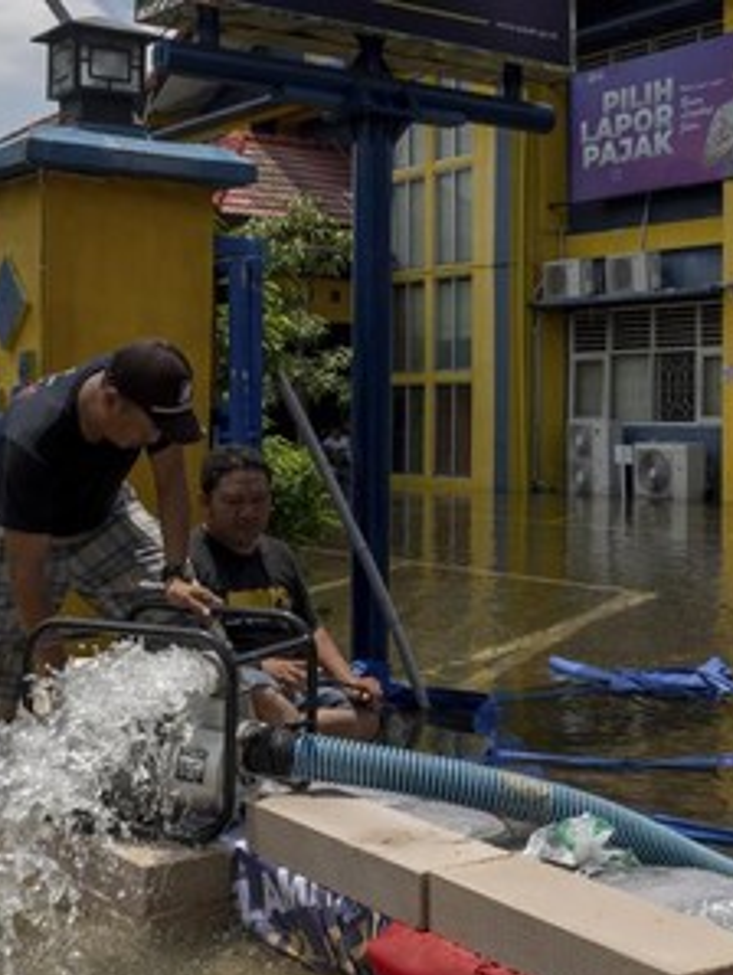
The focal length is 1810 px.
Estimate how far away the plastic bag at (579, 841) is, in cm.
420.3
